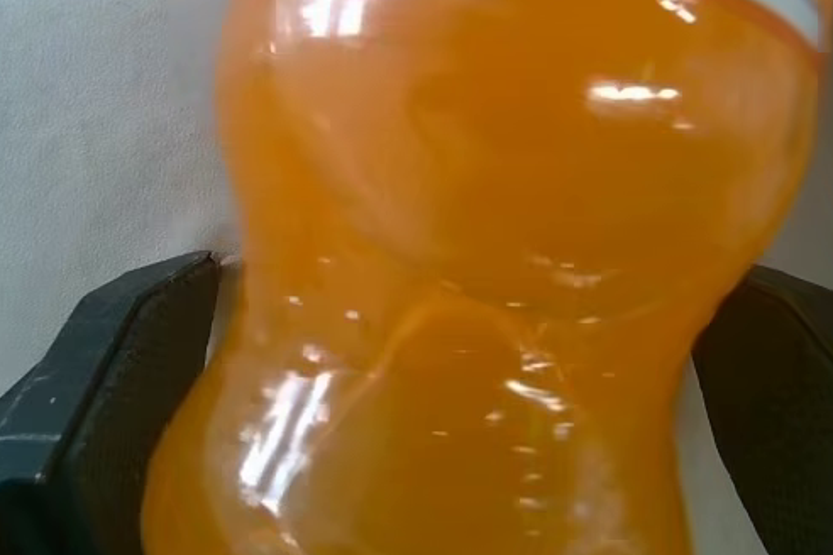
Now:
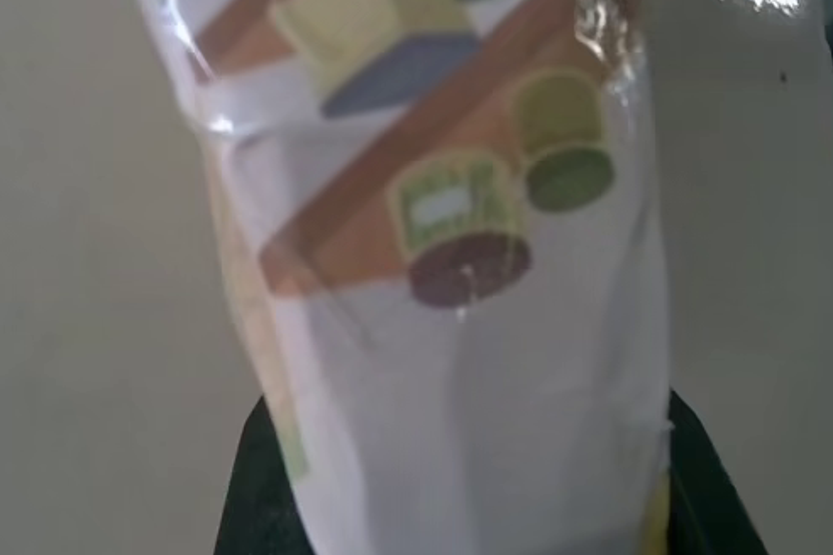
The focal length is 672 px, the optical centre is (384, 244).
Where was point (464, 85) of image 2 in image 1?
out of view
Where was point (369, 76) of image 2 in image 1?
out of view
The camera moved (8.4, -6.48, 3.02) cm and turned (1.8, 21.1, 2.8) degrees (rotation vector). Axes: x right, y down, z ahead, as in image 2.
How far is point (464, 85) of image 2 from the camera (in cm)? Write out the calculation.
Same point in image 1: out of view, so can't triangulate
Depth by eye ≈ 6.2 cm
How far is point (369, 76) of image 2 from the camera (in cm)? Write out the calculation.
Same point in image 1: out of view, so can't triangulate
Depth by eye ≈ 6.2 cm
